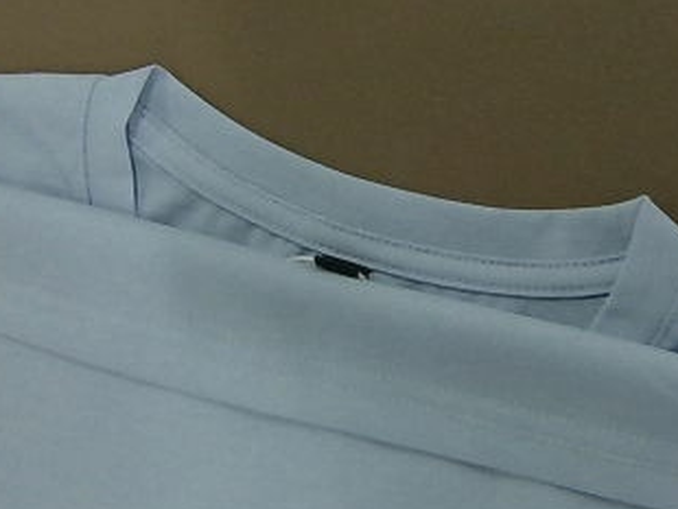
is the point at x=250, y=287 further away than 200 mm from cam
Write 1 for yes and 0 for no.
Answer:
1
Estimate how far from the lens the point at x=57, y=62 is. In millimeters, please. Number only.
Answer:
342
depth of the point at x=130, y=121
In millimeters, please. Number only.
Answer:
330
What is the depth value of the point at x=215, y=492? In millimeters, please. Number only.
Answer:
322
